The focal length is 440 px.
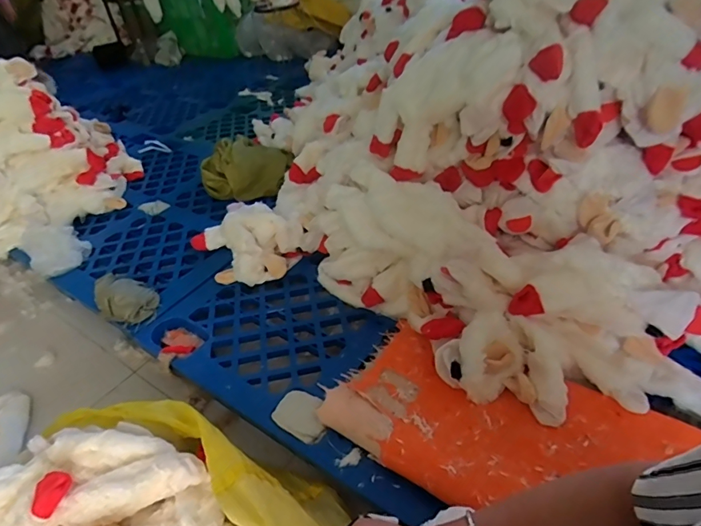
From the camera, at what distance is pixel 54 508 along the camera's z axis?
79.3 centimetres

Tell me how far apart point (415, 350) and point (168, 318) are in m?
0.749

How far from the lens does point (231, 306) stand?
134.7cm

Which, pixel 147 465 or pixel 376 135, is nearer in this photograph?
pixel 147 465

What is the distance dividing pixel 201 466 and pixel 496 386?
2.104 ft

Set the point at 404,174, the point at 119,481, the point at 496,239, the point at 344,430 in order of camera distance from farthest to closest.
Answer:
the point at 404,174 → the point at 496,239 → the point at 344,430 → the point at 119,481

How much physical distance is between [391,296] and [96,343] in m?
1.015

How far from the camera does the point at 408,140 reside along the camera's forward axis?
127.4 centimetres

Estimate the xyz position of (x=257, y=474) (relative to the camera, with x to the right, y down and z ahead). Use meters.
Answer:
(-0.182, 0.415, 0.866)

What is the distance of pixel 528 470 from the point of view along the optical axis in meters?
0.845

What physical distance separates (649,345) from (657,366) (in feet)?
0.165

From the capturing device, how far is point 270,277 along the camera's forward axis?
1402 mm

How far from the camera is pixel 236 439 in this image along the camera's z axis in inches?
44.51

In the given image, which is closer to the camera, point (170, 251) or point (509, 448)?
point (509, 448)

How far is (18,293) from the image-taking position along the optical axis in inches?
68.83

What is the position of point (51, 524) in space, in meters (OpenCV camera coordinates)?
(-0.541, 0.472, 0.794)

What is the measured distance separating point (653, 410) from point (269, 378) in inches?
33.95

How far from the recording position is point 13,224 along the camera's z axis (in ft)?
5.858

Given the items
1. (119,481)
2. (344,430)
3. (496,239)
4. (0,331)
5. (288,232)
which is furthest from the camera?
(0,331)

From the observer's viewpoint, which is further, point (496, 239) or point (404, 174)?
point (404, 174)

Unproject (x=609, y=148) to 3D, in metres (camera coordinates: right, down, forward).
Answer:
(0.627, -0.276, 1.067)

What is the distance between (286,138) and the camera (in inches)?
86.38

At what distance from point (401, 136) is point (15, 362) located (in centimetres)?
144.1
